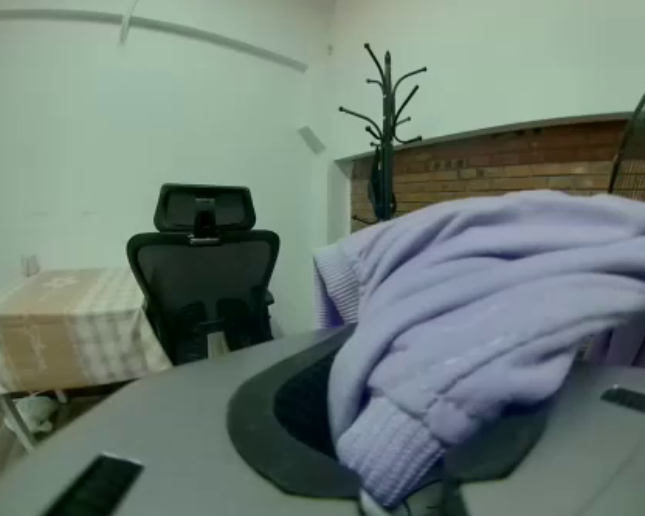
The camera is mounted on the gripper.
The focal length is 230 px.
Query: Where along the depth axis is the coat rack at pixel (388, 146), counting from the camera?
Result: Around 0.8 m.
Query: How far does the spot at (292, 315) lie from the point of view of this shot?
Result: Around 1.7 m.
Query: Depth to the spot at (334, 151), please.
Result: Around 1.5 m.
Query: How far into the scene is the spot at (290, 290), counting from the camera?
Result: Around 1.7 m.
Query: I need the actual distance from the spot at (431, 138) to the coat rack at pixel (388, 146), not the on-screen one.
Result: Around 0.3 m.
